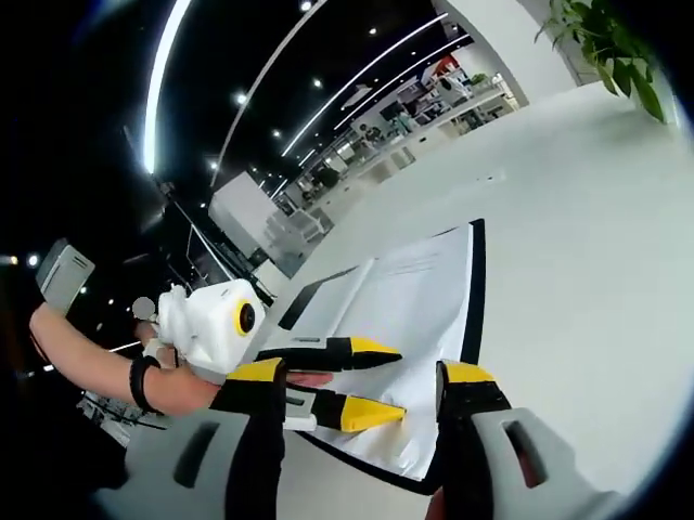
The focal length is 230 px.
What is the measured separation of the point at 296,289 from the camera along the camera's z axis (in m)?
0.65

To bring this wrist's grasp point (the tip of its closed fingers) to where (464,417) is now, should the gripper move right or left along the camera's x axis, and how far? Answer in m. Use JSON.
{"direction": "right", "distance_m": 0.032}

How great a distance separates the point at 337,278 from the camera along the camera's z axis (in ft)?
1.59

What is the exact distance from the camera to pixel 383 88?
442.0 cm

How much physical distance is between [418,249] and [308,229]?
3.29 metres

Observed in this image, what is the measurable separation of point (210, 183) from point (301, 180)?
6.843ft

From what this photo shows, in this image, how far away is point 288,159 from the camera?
4961 millimetres

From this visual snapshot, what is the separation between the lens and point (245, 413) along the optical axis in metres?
0.06

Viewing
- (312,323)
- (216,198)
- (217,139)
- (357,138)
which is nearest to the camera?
(312,323)

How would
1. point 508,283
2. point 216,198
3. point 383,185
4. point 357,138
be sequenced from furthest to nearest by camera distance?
point 357,138 > point 216,198 > point 383,185 > point 508,283

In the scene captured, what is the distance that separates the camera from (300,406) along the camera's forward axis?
0.14 m

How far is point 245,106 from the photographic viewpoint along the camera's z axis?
2.45 metres

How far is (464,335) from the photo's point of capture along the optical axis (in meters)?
0.17

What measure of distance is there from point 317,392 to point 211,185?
5.12 metres

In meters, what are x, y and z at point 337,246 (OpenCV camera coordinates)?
(-0.055, -0.058, 0.711)

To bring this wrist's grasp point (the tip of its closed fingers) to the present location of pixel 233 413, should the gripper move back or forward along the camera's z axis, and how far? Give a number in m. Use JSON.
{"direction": "back", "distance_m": 0.068}

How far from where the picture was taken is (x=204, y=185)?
3.71 m

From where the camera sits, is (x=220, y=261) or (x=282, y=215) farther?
(x=282, y=215)

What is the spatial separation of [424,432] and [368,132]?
222.69 inches

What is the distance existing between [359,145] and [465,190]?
5.09 meters

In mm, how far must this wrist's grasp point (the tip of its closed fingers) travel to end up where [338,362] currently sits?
71

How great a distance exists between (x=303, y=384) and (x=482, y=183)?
42.1 cm

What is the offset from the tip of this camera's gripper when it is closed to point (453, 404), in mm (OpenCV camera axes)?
(32, -10, -58)

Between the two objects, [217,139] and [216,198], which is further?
[216,198]

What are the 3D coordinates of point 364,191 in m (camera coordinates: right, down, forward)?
(0.113, -0.890, 2.664)

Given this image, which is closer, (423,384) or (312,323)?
(423,384)

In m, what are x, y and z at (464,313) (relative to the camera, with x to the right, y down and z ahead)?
(0.098, 0.044, 0.186)
